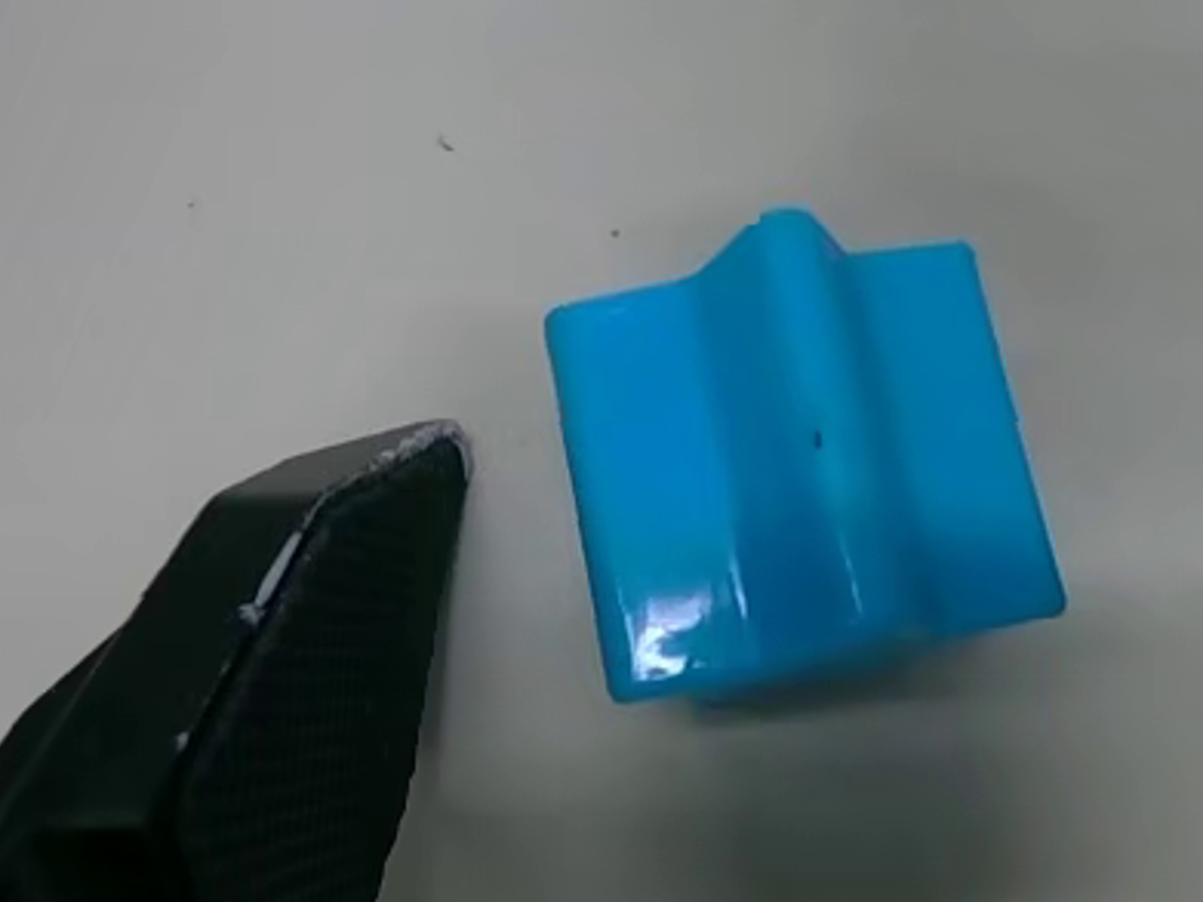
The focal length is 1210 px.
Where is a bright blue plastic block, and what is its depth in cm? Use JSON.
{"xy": [792, 432], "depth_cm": 7.9}
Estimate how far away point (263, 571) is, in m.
0.068
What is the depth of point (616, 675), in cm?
7.7
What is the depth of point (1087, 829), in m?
0.094
